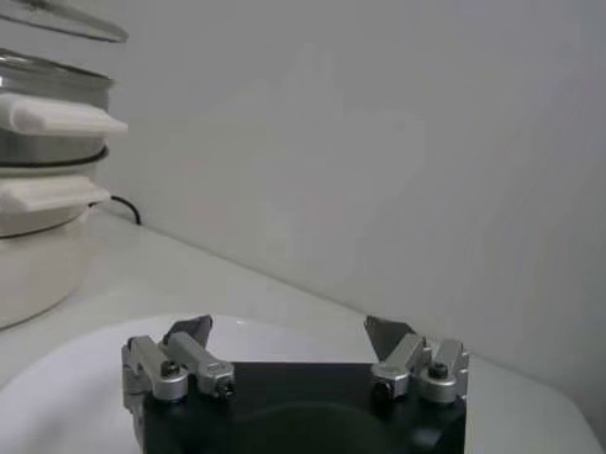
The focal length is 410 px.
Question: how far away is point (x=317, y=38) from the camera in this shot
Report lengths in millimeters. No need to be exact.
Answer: The depth is 512 mm.

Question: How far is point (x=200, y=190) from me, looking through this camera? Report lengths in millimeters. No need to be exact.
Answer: The depth is 603 mm.

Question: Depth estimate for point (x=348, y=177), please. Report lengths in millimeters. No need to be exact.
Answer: Point (x=348, y=177) sits about 528 mm away.

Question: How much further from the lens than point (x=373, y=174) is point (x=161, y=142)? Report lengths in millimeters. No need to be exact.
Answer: It's 92 mm farther away.

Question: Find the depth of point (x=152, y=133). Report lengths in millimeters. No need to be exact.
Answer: Around 612 mm.

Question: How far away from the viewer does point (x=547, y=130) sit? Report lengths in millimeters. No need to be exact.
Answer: 449 mm, roughly.

